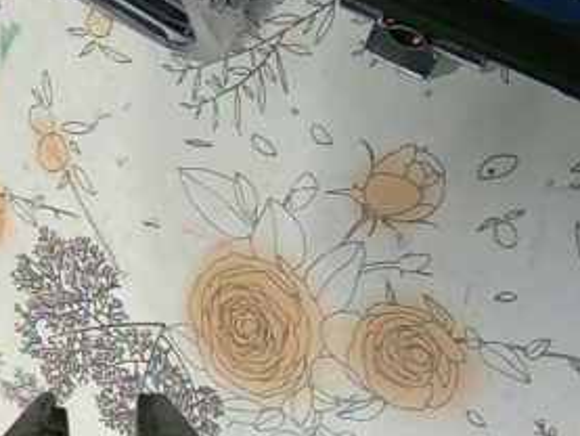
farther from camera: the point at 352,139 than the point at 17,131?
No
Quick one: depth of the point at 214,315? Measure in centimeters.
About 24.1 centimeters
How far away from the viewer does the point at 434,89 sit? Measure in centimeters.
About 19.8 centimeters
What's the z-distance of the point at 491,357 from the camera? Measure in centimeters.
About 20.5 centimeters
Depth reading at the point at 204,156? Measure in centimeters.
About 23.2 centimeters
What's the camera's distance to the point at 392,313? Measure in centimeters.
About 21.5 centimeters
